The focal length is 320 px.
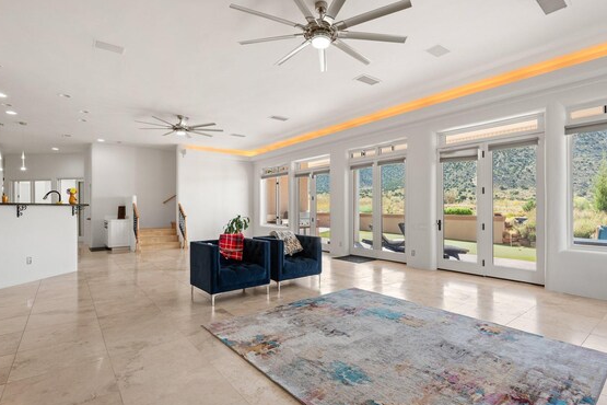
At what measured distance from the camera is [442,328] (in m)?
3.32

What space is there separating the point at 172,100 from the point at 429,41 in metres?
4.99

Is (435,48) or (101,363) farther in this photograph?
(435,48)

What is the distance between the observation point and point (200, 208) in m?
11.5

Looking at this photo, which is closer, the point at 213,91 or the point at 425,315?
the point at 425,315

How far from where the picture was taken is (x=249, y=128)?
29.4 feet

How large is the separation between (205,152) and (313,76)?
7184 mm

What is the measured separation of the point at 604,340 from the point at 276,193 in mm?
9860

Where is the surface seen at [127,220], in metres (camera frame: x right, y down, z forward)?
(-5.41, 0.57, 10.04)

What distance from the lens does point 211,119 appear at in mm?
8124

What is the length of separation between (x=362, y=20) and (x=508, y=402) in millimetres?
3350

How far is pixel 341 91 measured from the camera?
20.0ft

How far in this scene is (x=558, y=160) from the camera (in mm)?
4709

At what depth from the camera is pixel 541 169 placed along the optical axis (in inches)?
200

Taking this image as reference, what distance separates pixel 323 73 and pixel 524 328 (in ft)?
14.9

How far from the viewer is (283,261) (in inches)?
198

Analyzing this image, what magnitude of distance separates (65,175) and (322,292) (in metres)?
12.1

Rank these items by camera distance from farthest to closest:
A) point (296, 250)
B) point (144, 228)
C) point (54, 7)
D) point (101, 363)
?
point (144, 228), point (296, 250), point (54, 7), point (101, 363)

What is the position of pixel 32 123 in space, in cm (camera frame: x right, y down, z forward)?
(-679, -198, 832)

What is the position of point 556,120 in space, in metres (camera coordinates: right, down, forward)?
(3.91, -1.26, 4.73)

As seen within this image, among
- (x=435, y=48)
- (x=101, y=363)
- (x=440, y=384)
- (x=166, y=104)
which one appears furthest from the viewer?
(x=166, y=104)

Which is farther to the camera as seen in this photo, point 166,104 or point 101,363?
point 166,104

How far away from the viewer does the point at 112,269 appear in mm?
6988
